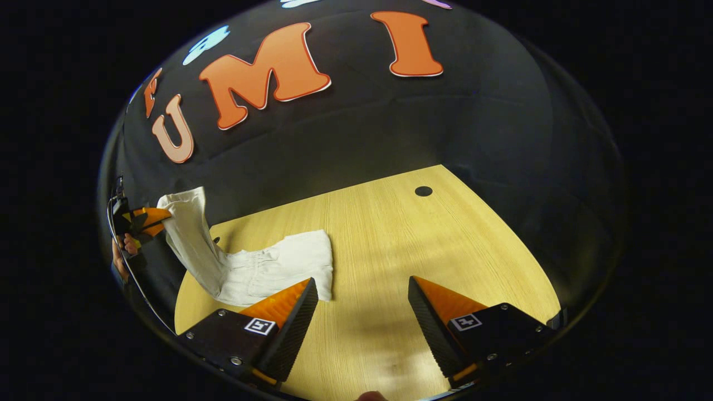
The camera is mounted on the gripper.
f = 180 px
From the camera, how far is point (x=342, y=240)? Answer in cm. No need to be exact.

45 cm

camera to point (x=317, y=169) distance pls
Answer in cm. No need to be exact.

55 cm

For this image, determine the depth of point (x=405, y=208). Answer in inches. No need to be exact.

19 in

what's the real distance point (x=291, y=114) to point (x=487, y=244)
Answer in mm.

598 mm

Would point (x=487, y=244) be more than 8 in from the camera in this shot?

yes

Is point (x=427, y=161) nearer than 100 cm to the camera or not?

yes

